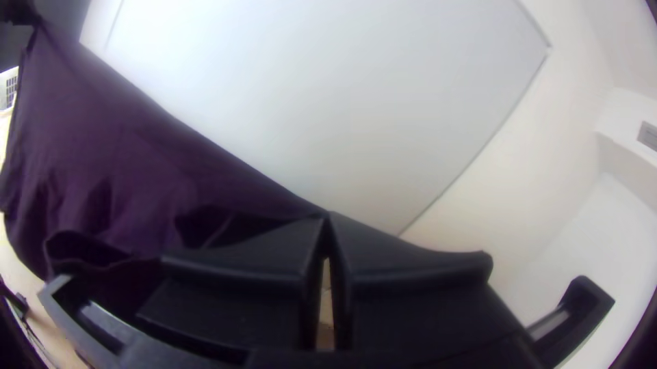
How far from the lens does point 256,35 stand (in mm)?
514

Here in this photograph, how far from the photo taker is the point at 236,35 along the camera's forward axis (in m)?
0.524

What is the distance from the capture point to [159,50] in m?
0.589

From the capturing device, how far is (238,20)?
511 millimetres

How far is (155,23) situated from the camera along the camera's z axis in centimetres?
56.3

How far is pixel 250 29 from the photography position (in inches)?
20.18
